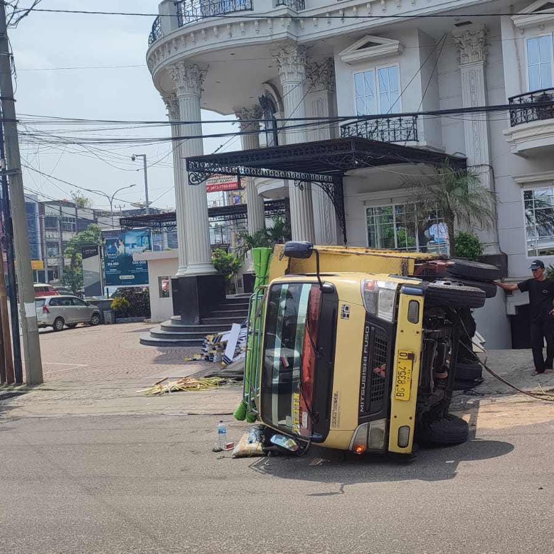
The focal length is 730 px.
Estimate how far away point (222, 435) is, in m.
8.211
